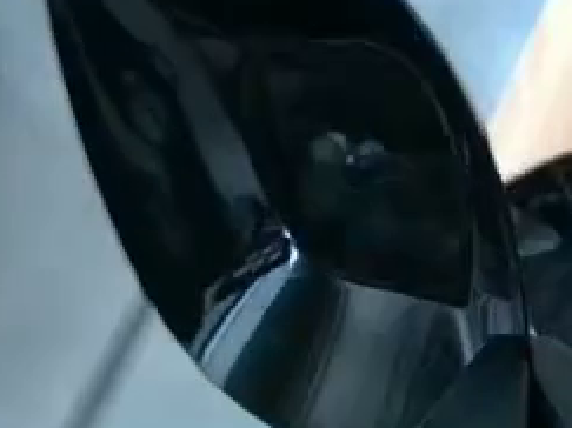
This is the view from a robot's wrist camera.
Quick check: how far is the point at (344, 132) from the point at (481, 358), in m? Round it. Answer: Looks like 0.05 m.
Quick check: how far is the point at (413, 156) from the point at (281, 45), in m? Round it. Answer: Looks like 0.03 m.
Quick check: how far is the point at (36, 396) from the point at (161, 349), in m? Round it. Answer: Looks like 0.41 m.
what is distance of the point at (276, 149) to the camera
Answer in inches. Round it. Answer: It's roughly 6 in from the lens.
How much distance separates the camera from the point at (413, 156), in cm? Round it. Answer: Maybe 13 cm.
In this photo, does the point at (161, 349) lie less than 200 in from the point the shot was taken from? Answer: Yes.
